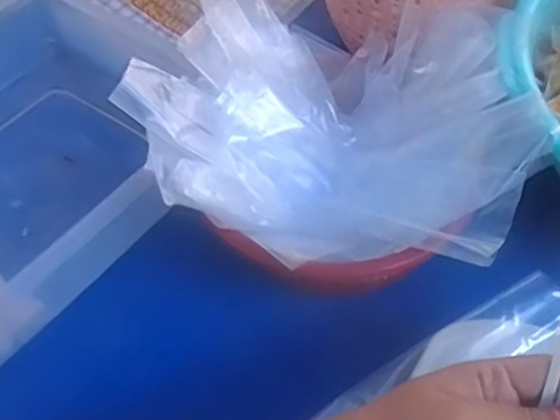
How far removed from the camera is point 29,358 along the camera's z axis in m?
0.412

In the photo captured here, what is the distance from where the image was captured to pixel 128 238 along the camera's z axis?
1.413ft

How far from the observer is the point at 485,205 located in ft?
1.156

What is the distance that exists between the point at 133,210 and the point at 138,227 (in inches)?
0.56

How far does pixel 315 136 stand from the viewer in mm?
428

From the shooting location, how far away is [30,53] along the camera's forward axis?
547 mm

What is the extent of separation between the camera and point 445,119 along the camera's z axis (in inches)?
15.24

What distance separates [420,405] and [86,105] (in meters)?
0.380

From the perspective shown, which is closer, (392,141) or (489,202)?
(489,202)

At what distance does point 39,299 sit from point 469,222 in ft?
0.826

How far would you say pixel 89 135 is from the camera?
52.1cm

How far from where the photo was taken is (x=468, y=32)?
384mm

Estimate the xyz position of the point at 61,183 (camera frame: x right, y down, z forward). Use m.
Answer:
(-0.153, -0.016, 0.501)

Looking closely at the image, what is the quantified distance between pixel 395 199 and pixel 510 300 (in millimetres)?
92

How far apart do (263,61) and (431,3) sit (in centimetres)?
12.8

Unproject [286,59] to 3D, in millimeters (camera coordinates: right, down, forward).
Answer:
(7, -92, 421)

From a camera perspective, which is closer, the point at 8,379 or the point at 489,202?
the point at 489,202

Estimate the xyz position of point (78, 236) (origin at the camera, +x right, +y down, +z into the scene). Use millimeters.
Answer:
(-114, 17, 400)

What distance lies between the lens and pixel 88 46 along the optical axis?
55.0 centimetres

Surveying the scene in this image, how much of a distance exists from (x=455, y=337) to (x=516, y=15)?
21.7 centimetres
